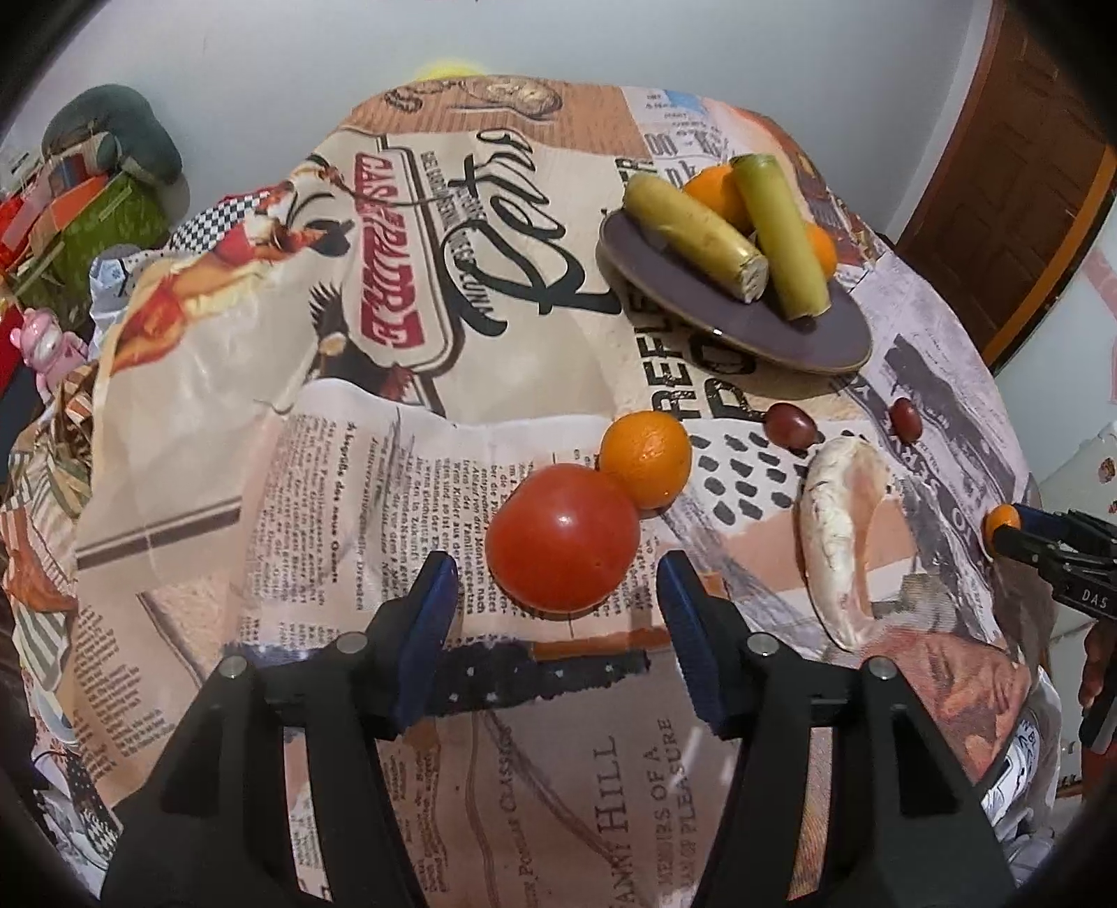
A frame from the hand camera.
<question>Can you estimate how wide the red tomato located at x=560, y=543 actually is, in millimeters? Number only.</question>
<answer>44</answer>
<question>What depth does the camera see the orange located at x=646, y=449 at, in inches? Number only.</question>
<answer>6.0</answer>
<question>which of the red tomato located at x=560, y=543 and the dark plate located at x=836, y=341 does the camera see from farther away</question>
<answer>dark plate</answer>
